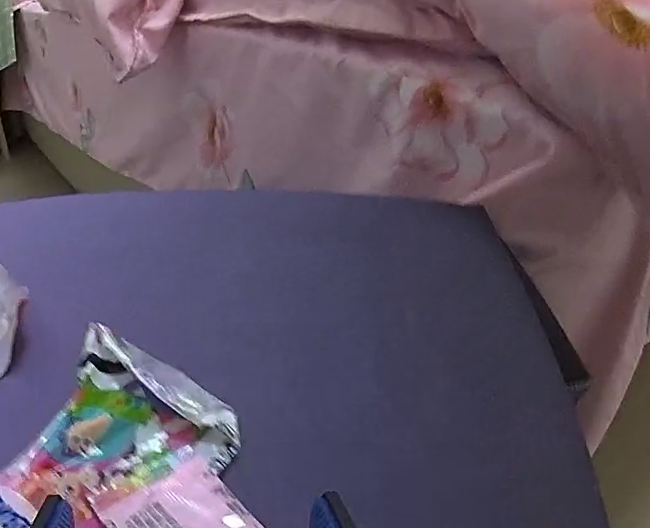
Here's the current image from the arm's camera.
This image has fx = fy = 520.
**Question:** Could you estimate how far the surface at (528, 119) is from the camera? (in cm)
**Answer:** 30.0 cm, roughly.

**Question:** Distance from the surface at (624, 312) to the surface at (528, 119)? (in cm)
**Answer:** It comes to 17.4 cm.

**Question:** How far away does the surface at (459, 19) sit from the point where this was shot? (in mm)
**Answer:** Looks like 318 mm.

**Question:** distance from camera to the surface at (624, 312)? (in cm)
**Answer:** Around 36.4 cm.

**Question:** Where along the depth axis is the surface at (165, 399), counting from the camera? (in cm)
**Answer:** It's about 15.8 cm away.

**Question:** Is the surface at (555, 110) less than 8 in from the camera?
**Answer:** Nope.

